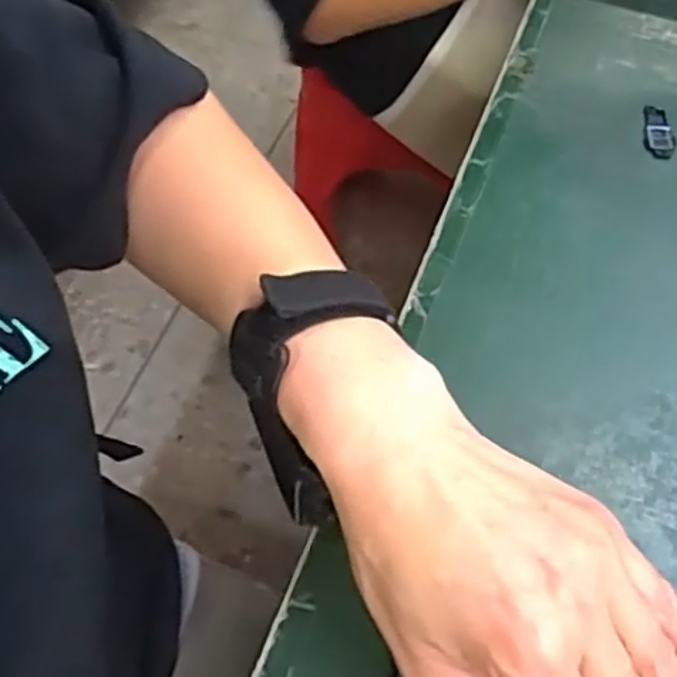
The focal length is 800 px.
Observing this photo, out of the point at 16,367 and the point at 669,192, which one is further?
the point at 669,192

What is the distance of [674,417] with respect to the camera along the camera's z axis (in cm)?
34.9

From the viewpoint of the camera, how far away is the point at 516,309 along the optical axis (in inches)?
15.23

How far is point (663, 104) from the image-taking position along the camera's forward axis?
44.8 centimetres

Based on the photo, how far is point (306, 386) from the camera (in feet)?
0.930

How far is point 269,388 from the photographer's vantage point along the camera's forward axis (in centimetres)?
30.2

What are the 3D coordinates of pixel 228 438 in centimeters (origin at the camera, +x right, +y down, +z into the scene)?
(-14.3, 13.6, 114.9)

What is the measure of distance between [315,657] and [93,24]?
0.264 metres

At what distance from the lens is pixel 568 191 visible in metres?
0.423

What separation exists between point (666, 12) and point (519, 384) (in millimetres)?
299

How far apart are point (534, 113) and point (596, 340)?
0.157m

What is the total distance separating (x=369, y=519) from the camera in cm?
26.3

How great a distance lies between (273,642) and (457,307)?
17.0cm

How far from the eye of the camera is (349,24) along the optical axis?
52.7 centimetres

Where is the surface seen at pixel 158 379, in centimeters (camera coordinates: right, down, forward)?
(-24.7, 5.5, 120.3)

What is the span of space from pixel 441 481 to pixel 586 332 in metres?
0.155

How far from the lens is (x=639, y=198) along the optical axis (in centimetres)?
41.7

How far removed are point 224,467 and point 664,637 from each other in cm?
89.9

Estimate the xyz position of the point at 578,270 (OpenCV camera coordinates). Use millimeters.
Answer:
(125, -35, 396)

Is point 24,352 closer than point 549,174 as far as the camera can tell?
Yes

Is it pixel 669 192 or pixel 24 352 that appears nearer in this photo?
pixel 24 352
